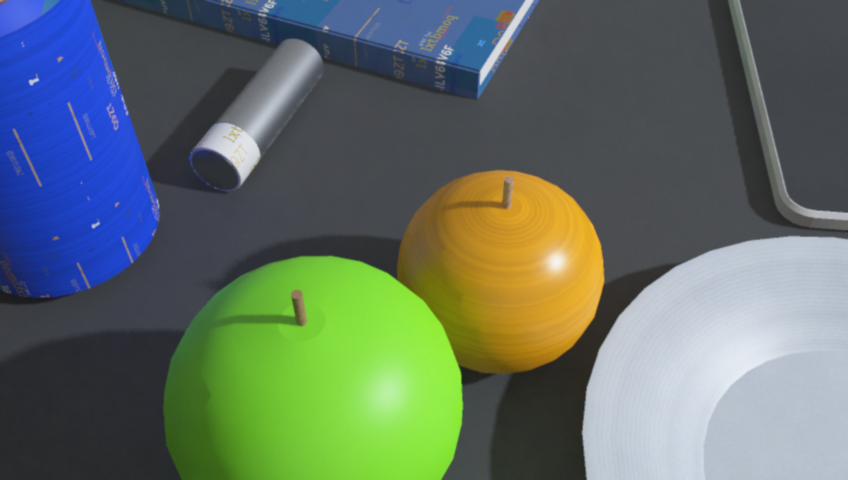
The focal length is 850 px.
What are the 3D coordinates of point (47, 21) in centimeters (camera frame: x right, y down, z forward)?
(-9.6, -5.6, 21.7)

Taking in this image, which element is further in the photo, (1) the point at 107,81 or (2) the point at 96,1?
(2) the point at 96,1

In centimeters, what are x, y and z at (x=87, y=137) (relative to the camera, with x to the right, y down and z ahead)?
(-9.7, -2.9, 24.5)

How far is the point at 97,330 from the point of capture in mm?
274

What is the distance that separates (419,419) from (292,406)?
0.029 m

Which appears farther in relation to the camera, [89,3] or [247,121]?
[247,121]

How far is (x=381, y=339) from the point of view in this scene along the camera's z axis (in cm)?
19.2

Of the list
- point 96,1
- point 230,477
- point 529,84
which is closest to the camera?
point 230,477

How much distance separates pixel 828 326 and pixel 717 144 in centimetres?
9.3

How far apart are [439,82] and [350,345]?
187 mm

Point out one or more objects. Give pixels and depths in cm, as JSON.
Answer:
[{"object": "battery", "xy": [257, 116], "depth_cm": 31.4}]

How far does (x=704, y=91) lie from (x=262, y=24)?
0.625 feet

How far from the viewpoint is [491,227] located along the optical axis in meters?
0.228

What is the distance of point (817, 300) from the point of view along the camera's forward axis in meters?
0.268

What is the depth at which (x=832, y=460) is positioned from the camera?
0.784 ft

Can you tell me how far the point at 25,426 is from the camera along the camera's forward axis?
251 mm

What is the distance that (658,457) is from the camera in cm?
23.2

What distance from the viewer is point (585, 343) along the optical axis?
0.270 metres
